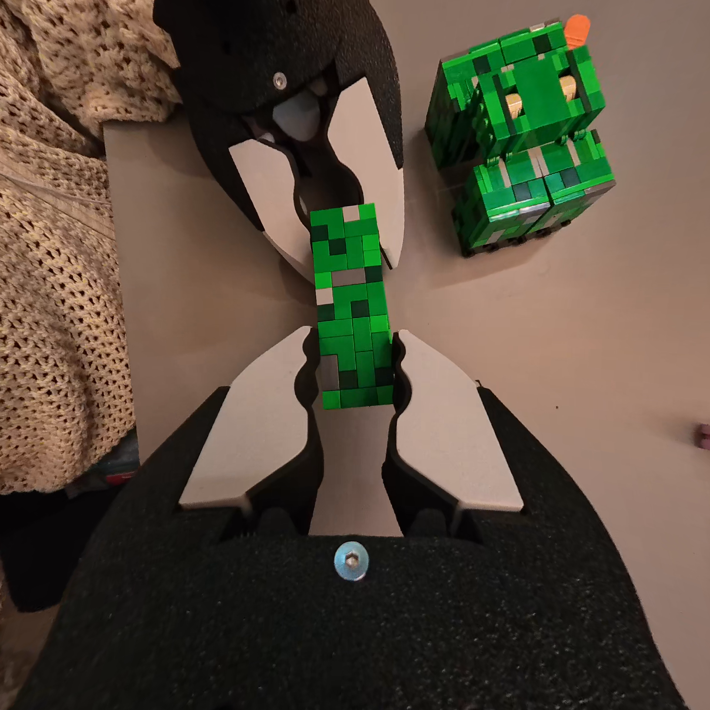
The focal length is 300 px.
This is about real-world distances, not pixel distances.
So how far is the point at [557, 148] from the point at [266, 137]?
That's roughly 15.4 centimetres.
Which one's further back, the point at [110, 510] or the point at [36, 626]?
That's the point at [36, 626].
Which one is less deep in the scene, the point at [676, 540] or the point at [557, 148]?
The point at [557, 148] is the nearer one.
